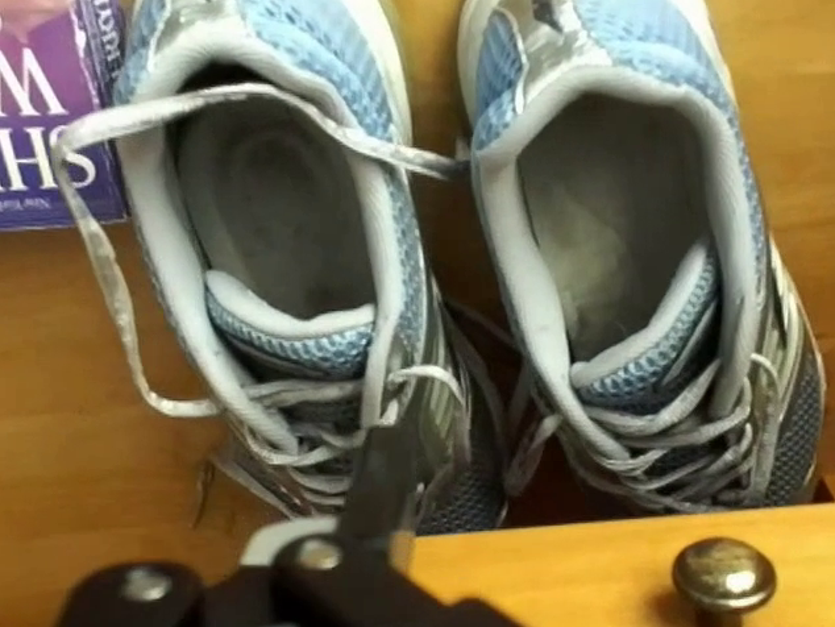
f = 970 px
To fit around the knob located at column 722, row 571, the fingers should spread 0.7 inches.
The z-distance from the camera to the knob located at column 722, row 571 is 8.2 inches.
